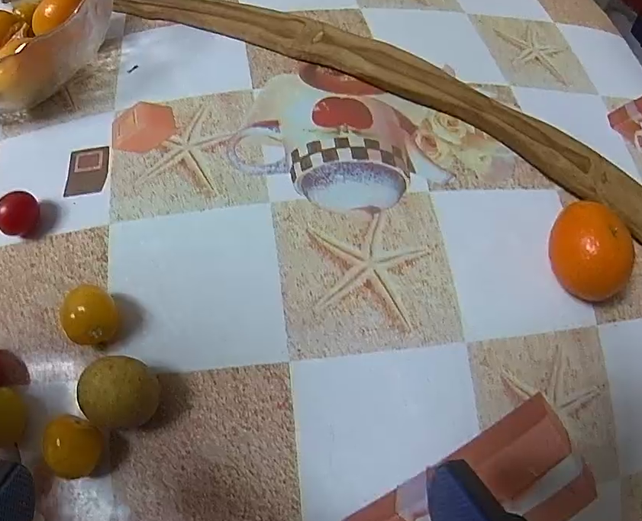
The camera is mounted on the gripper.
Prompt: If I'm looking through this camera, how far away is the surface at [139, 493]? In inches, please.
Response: It's about 5.4 inches away.

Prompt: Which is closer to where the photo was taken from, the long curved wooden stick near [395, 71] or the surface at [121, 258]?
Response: That would be the surface at [121, 258].

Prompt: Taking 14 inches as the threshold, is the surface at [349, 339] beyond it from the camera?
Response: No.

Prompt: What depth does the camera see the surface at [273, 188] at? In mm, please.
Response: Roughly 187 millimeters from the viewpoint.

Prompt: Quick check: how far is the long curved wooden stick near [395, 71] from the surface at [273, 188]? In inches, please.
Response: Close to 3.3 inches.

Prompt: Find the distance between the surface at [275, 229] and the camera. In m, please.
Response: Roughly 0.179 meters from the viewpoint.

